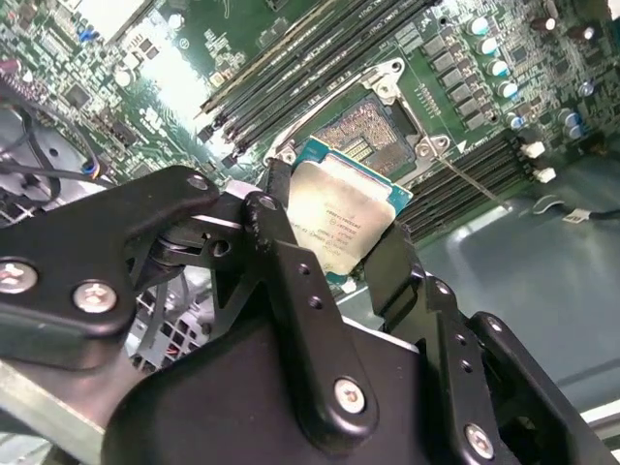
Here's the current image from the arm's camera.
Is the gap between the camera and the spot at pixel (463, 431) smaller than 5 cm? no
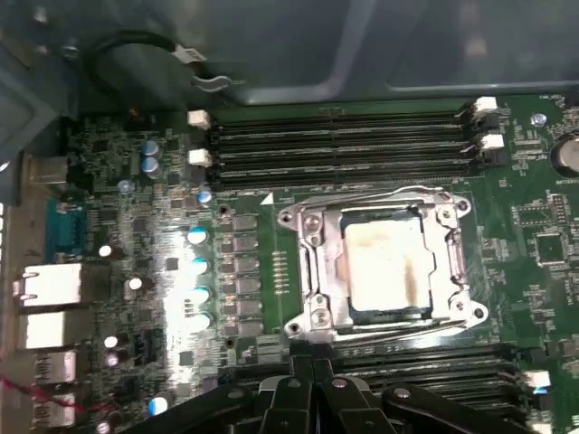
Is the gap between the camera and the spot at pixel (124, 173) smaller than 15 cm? no
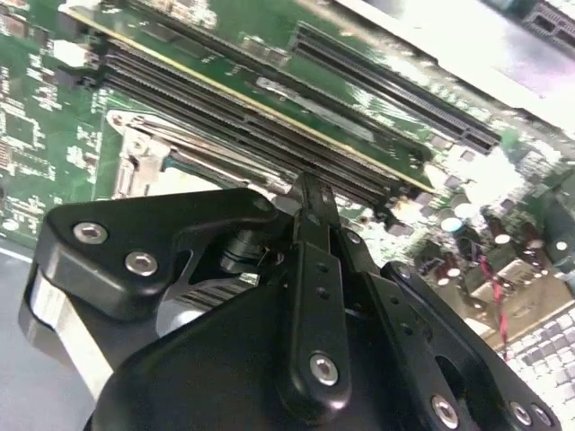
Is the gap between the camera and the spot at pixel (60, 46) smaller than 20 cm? yes
